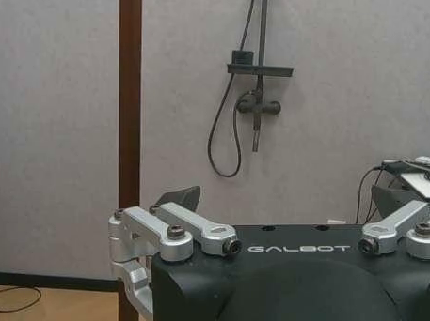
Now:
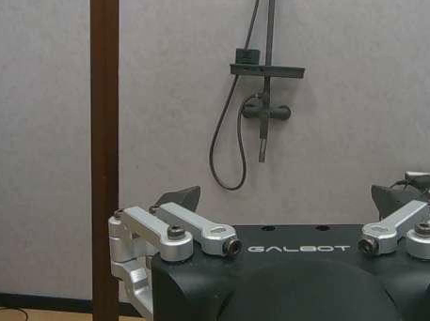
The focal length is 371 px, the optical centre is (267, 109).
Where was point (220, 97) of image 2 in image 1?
[218, 93]
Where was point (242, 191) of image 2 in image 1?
[237, 178]
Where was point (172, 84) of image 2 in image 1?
[174, 82]
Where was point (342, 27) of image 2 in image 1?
[327, 32]
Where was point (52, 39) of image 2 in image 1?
[64, 41]
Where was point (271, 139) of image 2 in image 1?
[263, 131]
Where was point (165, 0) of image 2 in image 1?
[167, 6]
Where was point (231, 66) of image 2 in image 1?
[228, 66]
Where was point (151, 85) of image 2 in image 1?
[154, 83]
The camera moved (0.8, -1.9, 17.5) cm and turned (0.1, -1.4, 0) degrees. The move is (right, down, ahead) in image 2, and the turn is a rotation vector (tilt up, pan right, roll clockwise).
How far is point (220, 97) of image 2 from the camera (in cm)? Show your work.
Match in image 1: (218, 93)
Lens distortion: small
With the camera's turn undone = (218, 93) rotated by (-0.1, 1.4, 0) degrees = (227, 94)
Parallax in x = 227 - 220 = 7 px, too small to triangulate
Depth ≈ 151.5 cm
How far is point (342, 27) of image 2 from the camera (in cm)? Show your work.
Match in image 1: (327, 32)
Lens distortion: small
With the camera's turn undone = (327, 32) rotated by (-0.1, 1.4, 0) degrees = (336, 32)
Parallax in x = 336 - 342 = -6 px, too small to triangulate
Depth ≈ 146.4 cm
